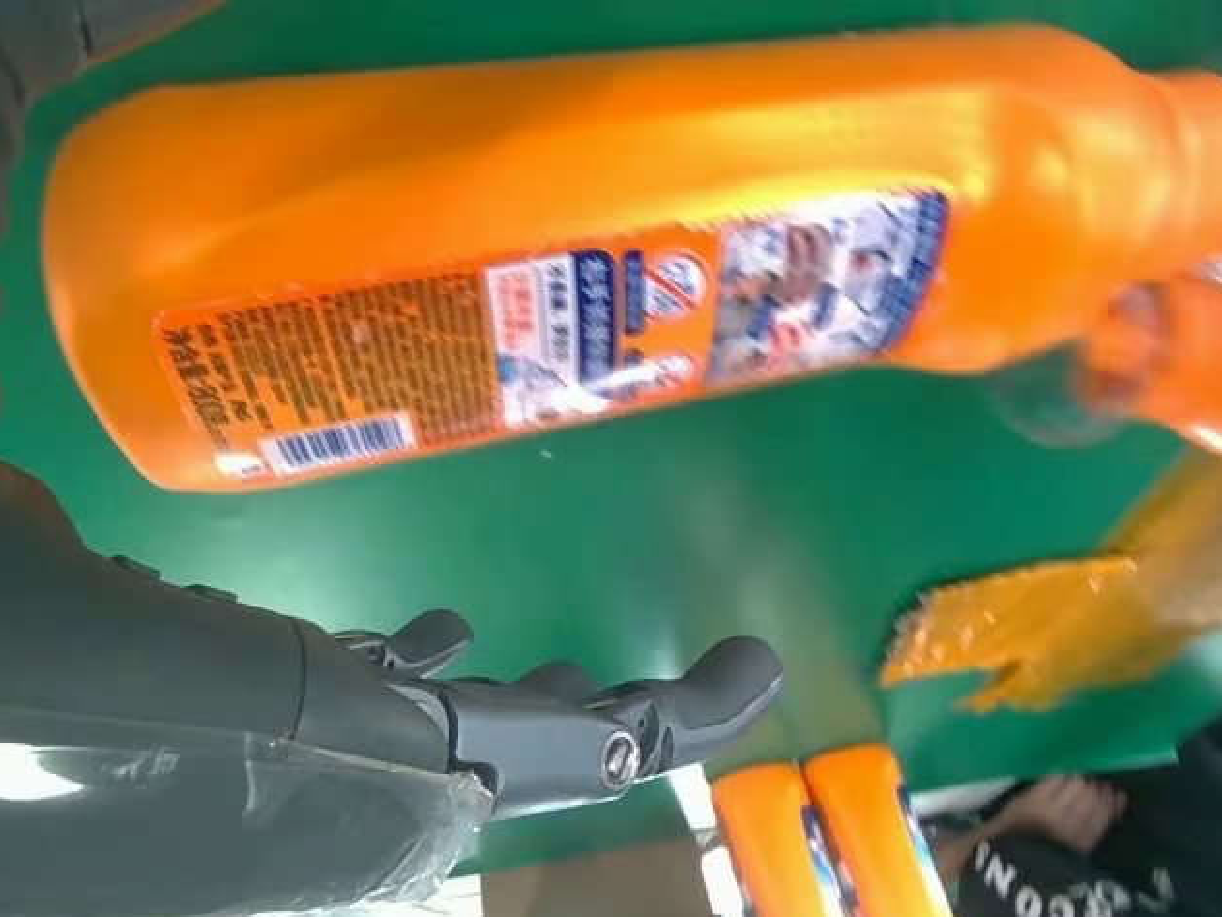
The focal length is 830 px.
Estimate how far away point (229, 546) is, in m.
0.32
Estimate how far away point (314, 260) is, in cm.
15.5
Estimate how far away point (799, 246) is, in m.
0.17
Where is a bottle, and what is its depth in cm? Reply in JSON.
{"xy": [387, 266], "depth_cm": 15.8}
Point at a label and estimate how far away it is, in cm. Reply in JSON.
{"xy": [329, 378], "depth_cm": 17.0}
